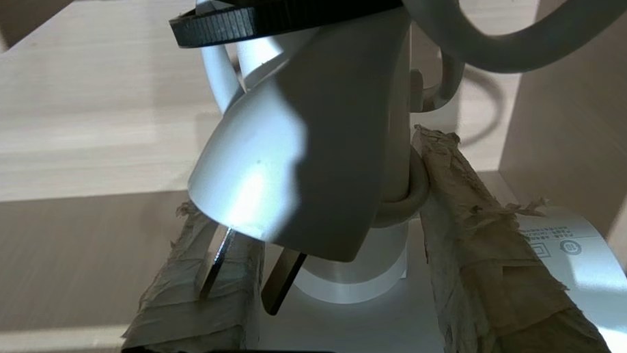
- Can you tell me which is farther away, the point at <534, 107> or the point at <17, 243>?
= point at <17, 243>
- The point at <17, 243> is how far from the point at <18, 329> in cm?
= 6.9
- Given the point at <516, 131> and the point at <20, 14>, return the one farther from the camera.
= point at <516, 131>
